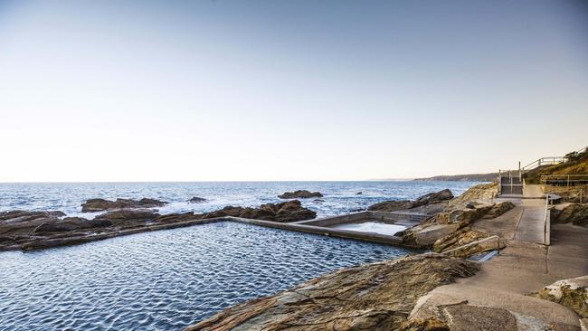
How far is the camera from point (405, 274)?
23.1ft

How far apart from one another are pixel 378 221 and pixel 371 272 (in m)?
22.7

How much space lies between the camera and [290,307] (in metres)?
5.83

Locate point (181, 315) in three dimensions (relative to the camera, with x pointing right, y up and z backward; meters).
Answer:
(-3.46, -4.59, -8.15)

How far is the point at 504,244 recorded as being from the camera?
10.1 m

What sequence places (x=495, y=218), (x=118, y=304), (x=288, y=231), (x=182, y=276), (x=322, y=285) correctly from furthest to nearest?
(x=288, y=231), (x=495, y=218), (x=182, y=276), (x=118, y=304), (x=322, y=285)

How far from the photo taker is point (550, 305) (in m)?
4.78

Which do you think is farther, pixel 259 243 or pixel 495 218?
pixel 259 243

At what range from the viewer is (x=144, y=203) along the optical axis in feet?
174

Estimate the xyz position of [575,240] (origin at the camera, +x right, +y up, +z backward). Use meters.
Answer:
(10.90, -2.89, -10.27)

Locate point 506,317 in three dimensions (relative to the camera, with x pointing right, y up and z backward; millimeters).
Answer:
(3510, -2522, -4395)

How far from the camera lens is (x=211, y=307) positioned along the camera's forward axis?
28.4ft

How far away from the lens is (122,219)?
2973 centimetres

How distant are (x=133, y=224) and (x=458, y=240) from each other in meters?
28.4

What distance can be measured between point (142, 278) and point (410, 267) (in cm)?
1072

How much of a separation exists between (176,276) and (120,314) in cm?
329

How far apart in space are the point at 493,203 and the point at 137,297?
62.3ft

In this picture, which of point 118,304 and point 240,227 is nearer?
point 118,304

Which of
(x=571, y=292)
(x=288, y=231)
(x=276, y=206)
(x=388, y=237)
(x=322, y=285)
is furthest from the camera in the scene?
(x=276, y=206)

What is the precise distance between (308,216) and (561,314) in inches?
1096

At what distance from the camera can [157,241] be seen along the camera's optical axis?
765 inches

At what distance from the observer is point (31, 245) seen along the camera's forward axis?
706 inches

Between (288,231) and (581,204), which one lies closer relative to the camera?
(581,204)
